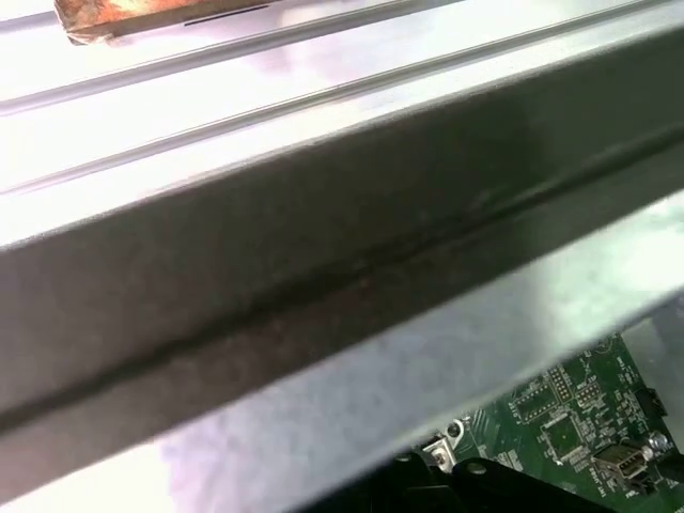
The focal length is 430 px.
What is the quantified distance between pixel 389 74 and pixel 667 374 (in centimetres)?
21.4

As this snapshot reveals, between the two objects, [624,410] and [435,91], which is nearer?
[624,410]

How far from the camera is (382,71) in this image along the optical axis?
8.89 inches

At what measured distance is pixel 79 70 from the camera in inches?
7.77

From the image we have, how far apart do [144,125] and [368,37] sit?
0.125m

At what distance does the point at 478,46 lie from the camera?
0.239 meters

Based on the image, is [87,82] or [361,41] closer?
[87,82]

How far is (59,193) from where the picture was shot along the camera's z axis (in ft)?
0.605

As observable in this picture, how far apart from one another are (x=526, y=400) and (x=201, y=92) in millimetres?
209

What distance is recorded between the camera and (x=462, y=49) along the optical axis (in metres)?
0.237

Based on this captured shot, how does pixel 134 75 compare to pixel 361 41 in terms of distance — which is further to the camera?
pixel 361 41

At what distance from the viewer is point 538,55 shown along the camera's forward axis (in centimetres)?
24.5

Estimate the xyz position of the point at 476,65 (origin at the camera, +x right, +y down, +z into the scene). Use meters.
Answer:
(0.076, -0.111, 0.236)

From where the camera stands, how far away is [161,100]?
202 mm

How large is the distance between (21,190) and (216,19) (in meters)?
0.124

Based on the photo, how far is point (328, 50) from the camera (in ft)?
0.732

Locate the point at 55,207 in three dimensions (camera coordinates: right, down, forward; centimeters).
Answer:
(-12.5, -2.4, 18.3)
